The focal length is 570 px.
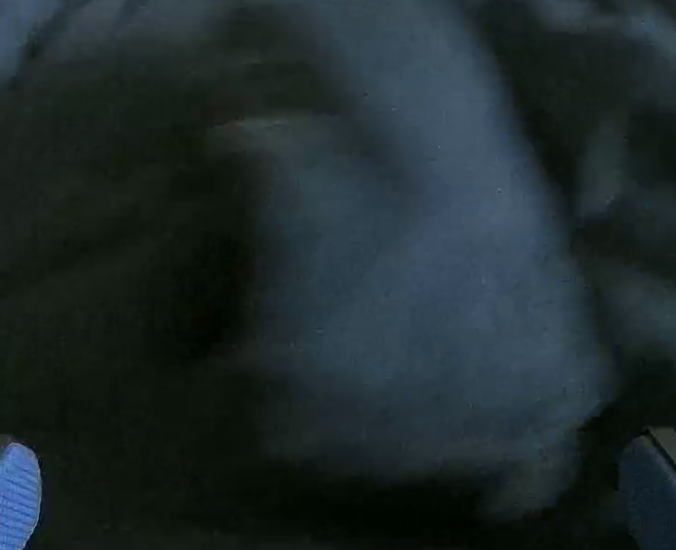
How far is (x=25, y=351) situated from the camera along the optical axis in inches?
5.21

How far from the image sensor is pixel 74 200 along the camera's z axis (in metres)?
0.143

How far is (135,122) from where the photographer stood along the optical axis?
14.8 centimetres

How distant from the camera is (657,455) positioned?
3.54 inches

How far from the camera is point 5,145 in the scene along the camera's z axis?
15.6 centimetres

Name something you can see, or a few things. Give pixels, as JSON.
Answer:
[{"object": "jacket", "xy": [426, 158]}]
